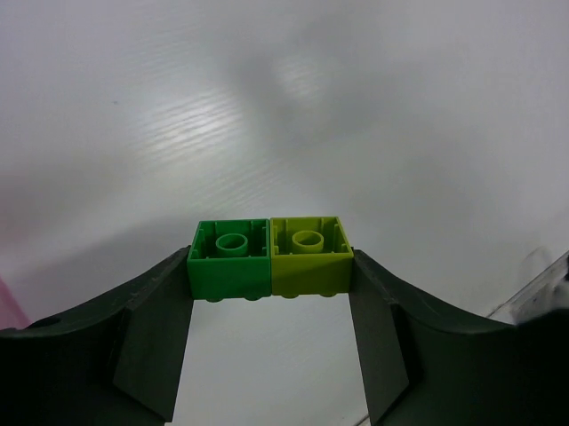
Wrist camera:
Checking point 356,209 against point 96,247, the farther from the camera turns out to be point 356,209.
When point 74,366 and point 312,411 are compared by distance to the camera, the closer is point 74,366.
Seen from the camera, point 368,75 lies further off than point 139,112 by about 6.7 cm.
